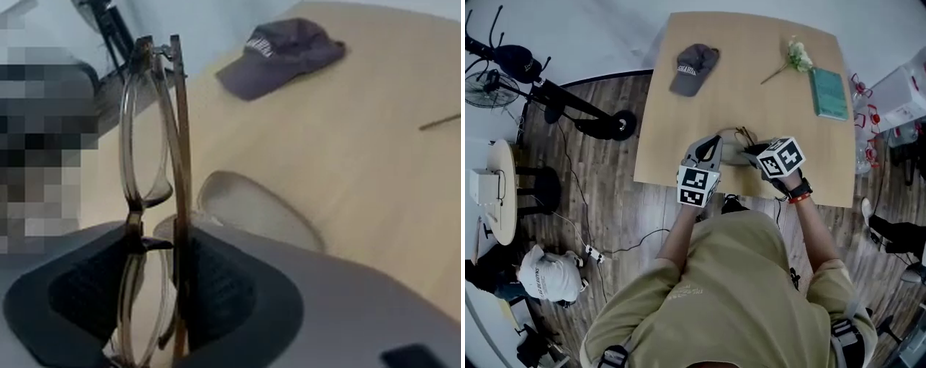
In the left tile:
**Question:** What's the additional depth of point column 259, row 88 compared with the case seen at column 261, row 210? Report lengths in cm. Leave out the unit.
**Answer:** 13.0

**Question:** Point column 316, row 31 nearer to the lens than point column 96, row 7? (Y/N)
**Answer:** Y

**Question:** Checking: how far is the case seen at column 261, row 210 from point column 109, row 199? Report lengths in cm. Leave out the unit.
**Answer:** 26.4

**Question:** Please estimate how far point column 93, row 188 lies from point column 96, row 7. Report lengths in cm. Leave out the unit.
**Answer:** 96.6

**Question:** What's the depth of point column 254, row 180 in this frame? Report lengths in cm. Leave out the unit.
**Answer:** 37.2

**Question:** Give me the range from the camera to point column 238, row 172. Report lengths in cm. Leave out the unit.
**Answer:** 38.5

